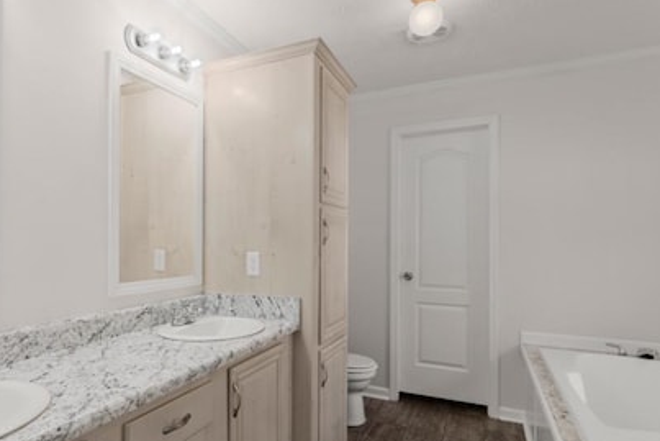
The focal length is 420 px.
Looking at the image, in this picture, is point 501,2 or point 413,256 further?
point 413,256

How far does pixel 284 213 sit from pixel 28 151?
111 centimetres

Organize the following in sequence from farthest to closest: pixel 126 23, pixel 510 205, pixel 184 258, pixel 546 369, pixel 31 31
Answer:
pixel 510 205 → pixel 546 369 → pixel 184 258 → pixel 126 23 → pixel 31 31

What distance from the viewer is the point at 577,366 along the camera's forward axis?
274 cm

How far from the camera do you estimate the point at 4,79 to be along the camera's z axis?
1.19 metres

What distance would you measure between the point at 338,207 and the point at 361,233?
4.18 ft

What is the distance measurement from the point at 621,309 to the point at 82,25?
11.2ft

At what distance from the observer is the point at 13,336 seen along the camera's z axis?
113 cm

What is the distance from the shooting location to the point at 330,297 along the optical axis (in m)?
2.17

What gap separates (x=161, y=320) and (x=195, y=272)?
366 mm

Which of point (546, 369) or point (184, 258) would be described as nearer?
point (184, 258)

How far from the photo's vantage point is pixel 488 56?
3041mm

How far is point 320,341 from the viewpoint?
80.1 inches

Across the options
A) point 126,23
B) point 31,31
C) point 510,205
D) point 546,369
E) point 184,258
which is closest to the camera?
point 31,31

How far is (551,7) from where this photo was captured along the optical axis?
2.49m

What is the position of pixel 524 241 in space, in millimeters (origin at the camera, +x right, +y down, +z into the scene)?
(1294, 158, 3201)

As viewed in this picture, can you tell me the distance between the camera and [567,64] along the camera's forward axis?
3181 millimetres

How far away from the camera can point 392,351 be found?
342cm

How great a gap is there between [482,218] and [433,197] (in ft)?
1.23

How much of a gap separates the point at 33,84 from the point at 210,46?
4.00 ft

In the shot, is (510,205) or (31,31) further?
(510,205)

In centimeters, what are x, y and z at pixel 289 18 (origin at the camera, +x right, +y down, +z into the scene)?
(-25, -110, 235)

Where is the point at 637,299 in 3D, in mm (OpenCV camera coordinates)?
(1867, 503, 3018)
